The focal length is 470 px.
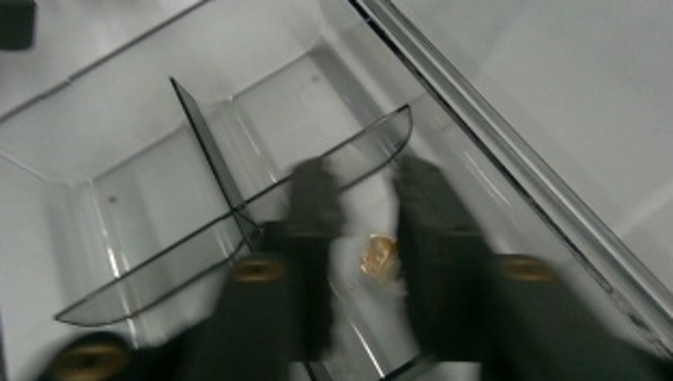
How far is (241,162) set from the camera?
0.547 feet

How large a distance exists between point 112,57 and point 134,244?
0.064 metres

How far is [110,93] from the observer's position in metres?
0.150

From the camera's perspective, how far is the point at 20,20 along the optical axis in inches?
5.30

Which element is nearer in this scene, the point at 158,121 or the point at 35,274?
the point at 35,274

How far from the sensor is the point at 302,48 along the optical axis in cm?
17.9

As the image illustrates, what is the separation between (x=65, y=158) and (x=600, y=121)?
179 mm

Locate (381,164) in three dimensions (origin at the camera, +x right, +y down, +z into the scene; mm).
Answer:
(15, -9, 155)

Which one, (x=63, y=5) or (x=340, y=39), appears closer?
(x=340, y=39)

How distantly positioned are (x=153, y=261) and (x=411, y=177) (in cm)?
9.4

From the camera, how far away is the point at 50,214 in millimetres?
158

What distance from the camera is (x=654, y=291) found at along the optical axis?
0.124 m

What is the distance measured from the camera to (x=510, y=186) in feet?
0.470

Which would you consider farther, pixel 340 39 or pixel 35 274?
pixel 340 39

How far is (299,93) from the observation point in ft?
0.574

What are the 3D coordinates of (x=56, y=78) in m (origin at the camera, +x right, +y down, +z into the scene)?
(-0.130, -0.052, 0.210)

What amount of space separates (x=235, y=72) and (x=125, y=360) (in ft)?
0.435
